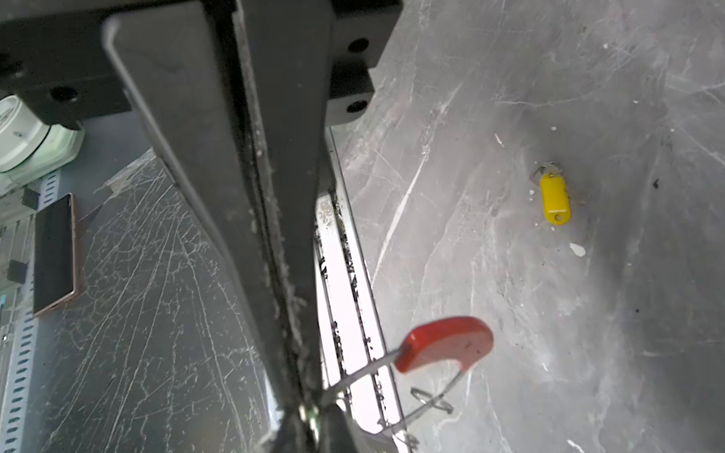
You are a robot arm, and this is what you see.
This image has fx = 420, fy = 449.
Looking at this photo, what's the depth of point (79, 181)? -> 60.8cm
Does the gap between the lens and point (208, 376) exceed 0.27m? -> yes
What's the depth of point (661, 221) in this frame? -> 39.2cm
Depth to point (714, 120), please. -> 40.7cm
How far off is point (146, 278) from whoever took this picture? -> 51.1cm
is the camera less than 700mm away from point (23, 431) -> yes
